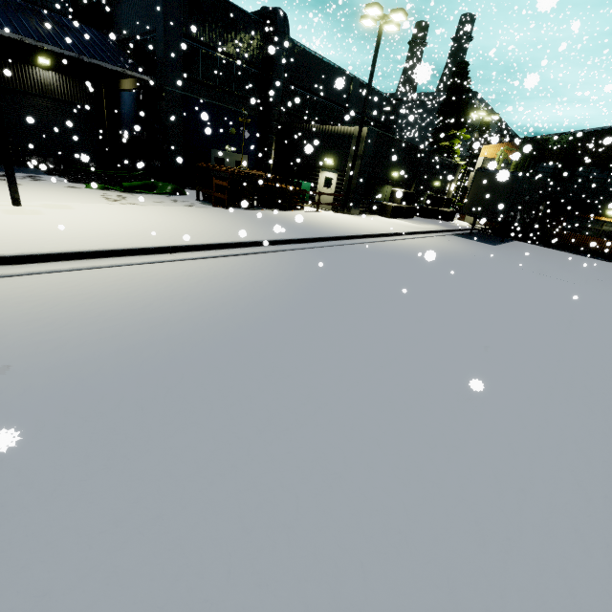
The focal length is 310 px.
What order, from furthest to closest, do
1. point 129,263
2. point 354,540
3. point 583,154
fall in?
point 583,154, point 129,263, point 354,540

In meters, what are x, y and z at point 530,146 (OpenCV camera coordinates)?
(3.88, -2.76, 5.30)

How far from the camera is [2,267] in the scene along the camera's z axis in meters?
5.29

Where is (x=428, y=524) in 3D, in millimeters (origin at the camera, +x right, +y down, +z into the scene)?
(989, 1759, 2463)

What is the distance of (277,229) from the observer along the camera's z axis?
15.2 ft

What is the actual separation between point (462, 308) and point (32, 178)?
60.8 feet

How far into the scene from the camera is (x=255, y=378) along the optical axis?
378cm

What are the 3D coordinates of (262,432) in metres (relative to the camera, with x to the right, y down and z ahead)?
(-0.43, 1.26, 3.04)

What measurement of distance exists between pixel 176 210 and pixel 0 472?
35.3ft

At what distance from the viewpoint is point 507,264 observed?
13.9m

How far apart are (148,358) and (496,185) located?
2161 cm

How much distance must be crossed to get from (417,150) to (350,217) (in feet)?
31.6

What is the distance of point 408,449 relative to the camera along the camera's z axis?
10.3 feet

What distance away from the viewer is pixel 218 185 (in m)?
15.1

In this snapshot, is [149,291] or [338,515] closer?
[338,515]

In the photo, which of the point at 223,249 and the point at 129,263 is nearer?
the point at 129,263

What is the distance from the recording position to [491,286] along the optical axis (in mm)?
9820

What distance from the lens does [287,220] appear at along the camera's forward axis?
13.7 m

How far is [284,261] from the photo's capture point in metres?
8.64

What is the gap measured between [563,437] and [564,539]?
1.57 meters

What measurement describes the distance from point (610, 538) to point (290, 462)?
279 centimetres

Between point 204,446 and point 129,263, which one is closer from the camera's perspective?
point 204,446

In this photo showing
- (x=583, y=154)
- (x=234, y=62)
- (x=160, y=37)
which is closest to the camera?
(x=160, y=37)
